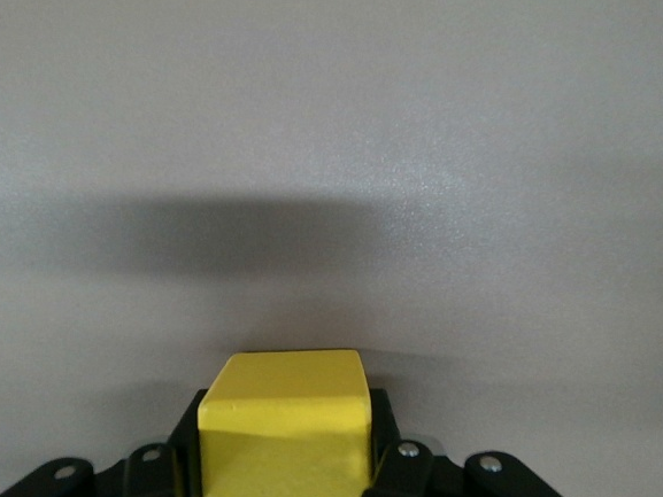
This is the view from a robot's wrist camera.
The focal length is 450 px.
The range from the camera to the block at x=285, y=425 is 123 mm.
The range from the camera to the surface at x=216, y=62 is 158 mm.
The range from the camera to the surface at x=64, y=36 is 156 mm.
